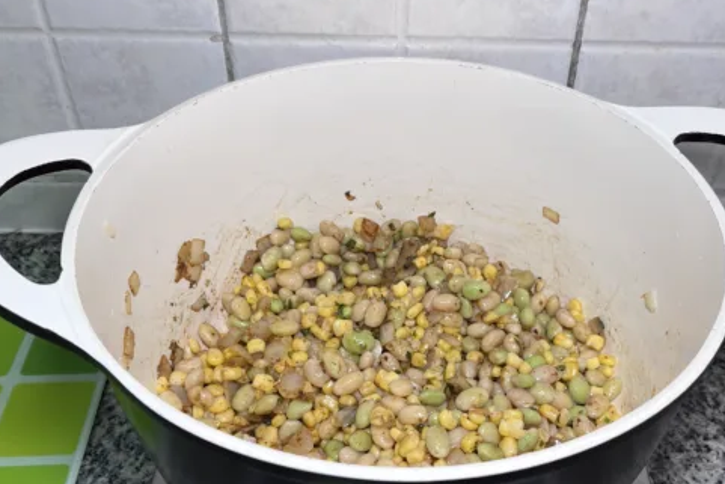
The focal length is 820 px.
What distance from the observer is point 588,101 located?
62cm

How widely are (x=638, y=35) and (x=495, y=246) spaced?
227 millimetres

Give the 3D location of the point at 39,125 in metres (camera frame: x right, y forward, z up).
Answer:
(-0.30, 0.77, 0.11)

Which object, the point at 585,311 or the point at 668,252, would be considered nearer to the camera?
the point at 668,252

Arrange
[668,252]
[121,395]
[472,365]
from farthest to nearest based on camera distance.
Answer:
[472,365], [668,252], [121,395]

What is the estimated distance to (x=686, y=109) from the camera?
0.60m

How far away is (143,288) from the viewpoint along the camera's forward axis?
65 centimetres

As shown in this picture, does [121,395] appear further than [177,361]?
No

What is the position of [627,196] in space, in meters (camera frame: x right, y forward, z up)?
(0.21, 0.63, 0.04)

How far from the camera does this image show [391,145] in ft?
2.36

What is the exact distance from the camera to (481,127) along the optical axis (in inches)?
27.2

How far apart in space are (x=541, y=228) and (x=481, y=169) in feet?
0.25

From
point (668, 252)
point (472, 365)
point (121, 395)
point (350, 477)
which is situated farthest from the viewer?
point (472, 365)

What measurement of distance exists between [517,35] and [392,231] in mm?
209

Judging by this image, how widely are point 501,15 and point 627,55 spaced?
0.12 meters

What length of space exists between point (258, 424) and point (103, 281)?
0.18m

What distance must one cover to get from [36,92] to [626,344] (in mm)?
563

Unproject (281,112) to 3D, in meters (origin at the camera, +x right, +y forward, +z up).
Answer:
(-0.07, 0.68, 0.11)

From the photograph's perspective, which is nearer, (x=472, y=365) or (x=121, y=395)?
(x=121, y=395)

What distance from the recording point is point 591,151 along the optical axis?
2.10 feet

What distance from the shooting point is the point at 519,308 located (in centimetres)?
73

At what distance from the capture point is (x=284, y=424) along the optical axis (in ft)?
2.12

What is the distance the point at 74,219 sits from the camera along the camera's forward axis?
1.71 ft
